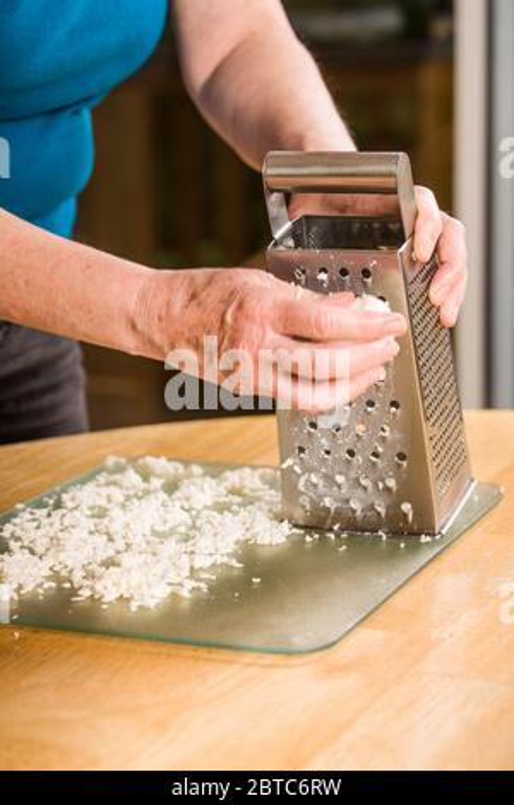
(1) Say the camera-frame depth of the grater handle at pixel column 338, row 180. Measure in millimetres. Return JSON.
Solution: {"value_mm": 1366}
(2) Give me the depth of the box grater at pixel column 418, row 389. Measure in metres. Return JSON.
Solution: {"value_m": 1.390}
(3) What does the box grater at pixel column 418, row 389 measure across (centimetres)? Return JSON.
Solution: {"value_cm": 11.4}
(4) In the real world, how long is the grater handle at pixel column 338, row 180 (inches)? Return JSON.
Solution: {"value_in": 3.5}
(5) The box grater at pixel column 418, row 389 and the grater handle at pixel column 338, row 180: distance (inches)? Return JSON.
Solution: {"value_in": 5.3}
